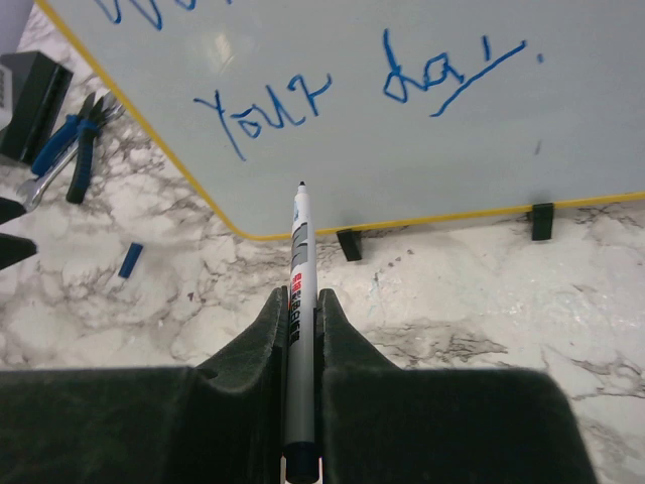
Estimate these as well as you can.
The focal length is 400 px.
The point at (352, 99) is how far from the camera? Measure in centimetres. 22.9
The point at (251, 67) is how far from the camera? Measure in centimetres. 22.2
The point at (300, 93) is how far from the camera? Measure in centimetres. 23.1
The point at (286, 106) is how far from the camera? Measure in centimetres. 24.0
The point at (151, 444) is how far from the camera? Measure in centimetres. 3.5
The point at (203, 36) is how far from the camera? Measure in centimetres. 21.2
